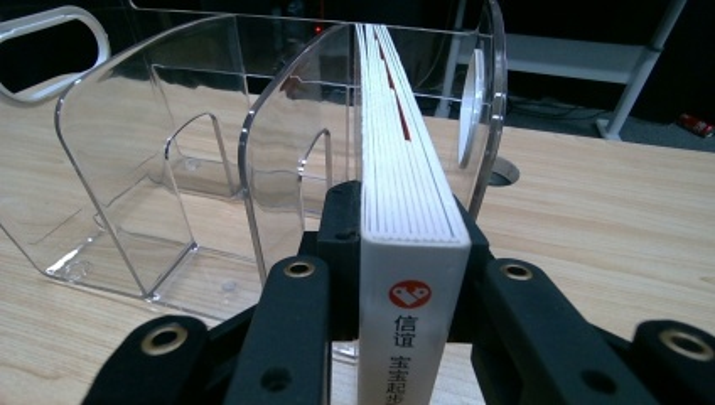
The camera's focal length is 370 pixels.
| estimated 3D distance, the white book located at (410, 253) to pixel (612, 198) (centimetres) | 30.1 |
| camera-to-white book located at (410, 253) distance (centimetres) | 6.7 |
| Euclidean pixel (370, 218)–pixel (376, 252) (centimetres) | 0.7 |
